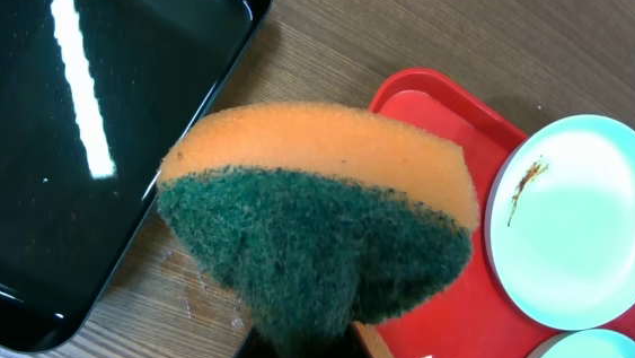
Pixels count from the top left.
* **camera depth of the black tray at (x=47, y=145):** 230 millimeters.
* **farther item, the point at (x=98, y=143) vs the point at (x=545, y=71):** The point at (x=545, y=71).
* **lens-to-point at (x=149, y=77) distance:** 250 millimeters.
